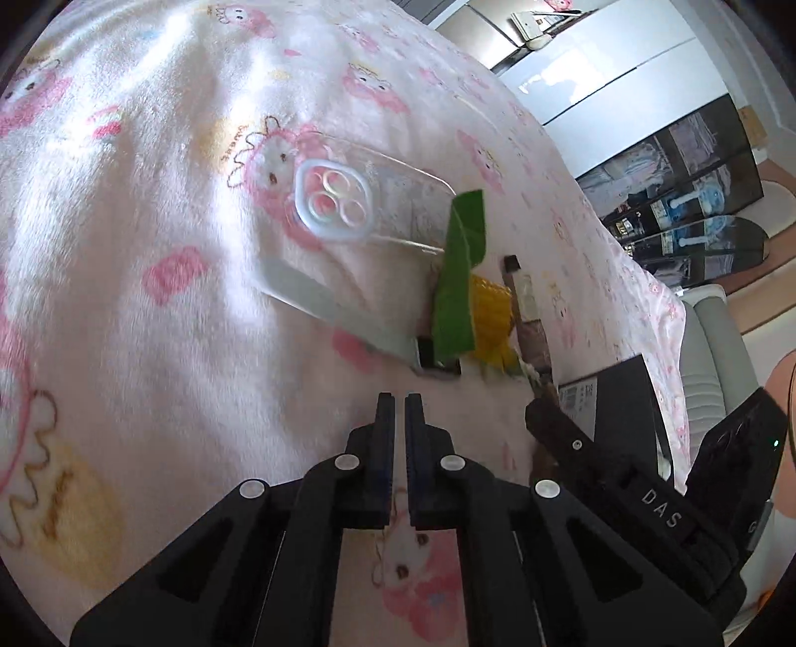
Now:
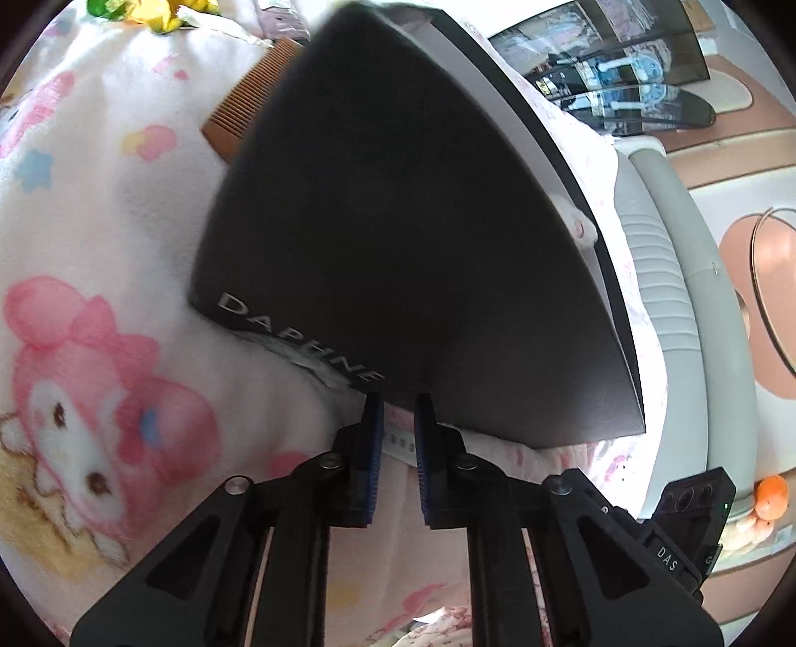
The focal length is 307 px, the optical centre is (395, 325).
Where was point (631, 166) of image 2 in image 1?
[696, 318]
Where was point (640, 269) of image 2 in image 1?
[694, 432]
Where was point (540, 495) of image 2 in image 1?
on the gripper
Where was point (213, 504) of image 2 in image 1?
on the gripper
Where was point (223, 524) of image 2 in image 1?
on the gripper
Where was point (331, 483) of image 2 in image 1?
on the gripper
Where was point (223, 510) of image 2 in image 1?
on the gripper
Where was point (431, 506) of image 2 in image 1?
on the gripper
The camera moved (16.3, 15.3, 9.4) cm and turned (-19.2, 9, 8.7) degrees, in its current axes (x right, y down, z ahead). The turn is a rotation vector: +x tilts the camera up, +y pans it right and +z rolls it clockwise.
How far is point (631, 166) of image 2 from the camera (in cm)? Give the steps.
In image 1: (696, 318)
Lens distortion: too large to triangulate
Estimated depth ≈ 92.2 cm
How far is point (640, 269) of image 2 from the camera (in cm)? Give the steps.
In image 1: (694, 432)
Lens distortion: too large to triangulate
Estimated depth ≈ 75.1 cm
